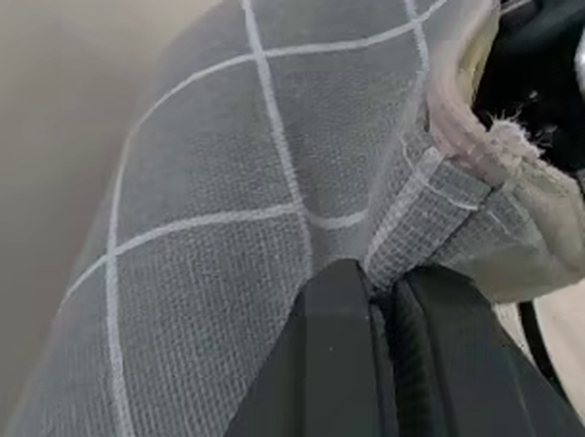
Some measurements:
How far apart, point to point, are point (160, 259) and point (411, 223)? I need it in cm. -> About 5.7 centimeters apart.
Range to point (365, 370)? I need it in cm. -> 6.9 centimeters.
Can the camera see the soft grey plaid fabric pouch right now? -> yes
